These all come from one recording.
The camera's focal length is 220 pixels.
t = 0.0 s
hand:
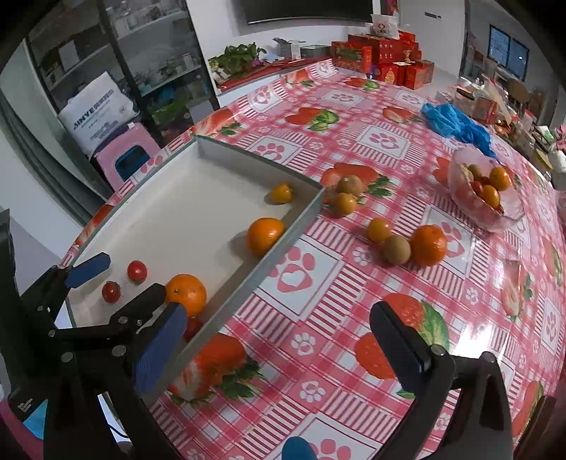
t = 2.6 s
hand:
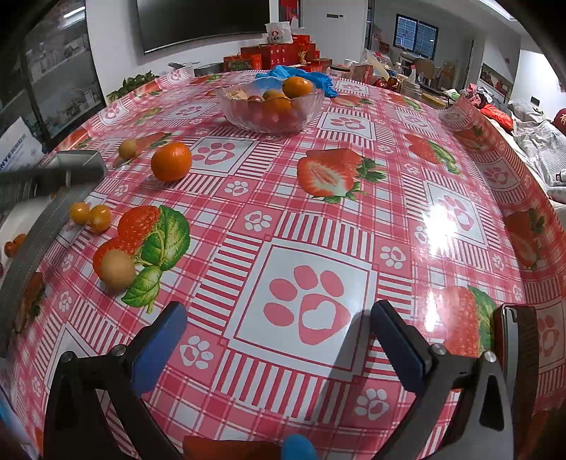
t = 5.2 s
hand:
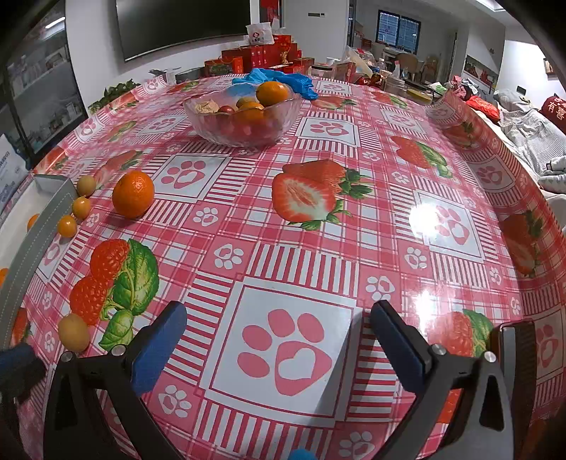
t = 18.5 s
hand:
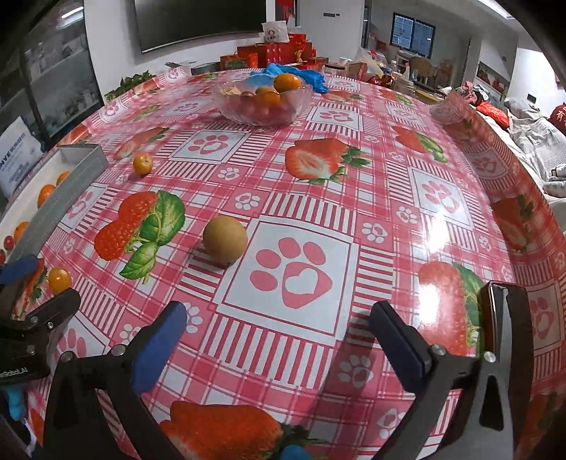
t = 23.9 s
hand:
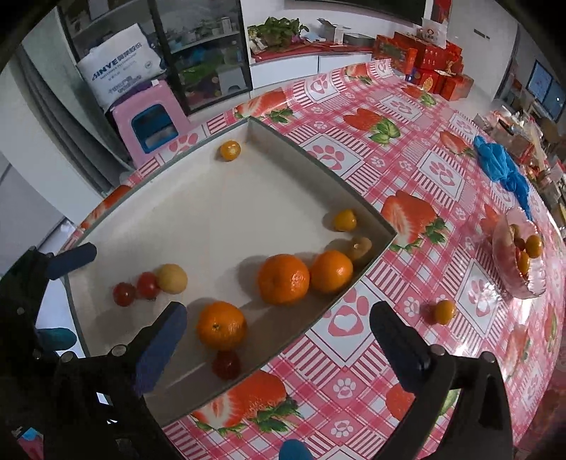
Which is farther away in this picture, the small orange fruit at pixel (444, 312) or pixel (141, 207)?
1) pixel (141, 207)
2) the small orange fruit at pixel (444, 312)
1) pixel (141, 207)
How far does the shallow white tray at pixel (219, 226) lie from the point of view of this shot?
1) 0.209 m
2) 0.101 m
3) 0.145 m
1) 0.209 m
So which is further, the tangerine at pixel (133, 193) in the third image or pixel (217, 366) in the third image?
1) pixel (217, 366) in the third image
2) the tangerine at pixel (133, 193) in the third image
2) the tangerine at pixel (133, 193) in the third image
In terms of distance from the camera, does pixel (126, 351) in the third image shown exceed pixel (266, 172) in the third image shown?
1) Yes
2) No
2) No
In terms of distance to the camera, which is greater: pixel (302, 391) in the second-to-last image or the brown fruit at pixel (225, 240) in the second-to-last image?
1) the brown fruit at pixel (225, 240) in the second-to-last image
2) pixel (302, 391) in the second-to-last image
1) the brown fruit at pixel (225, 240) in the second-to-last image
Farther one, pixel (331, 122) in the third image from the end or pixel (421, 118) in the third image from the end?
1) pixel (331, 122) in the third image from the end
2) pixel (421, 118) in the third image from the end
2) pixel (421, 118) in the third image from the end
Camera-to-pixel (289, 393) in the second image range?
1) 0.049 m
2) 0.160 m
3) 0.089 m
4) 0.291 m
3) 0.089 m
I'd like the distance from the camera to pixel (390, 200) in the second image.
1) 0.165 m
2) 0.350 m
1) 0.165 m
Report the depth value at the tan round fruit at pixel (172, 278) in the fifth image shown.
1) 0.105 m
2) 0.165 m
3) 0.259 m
2) 0.165 m
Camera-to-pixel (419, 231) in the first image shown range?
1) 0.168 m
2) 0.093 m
1) 0.168 m
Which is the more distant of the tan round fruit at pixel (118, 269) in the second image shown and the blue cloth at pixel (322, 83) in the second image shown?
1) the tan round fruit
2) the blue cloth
2) the blue cloth
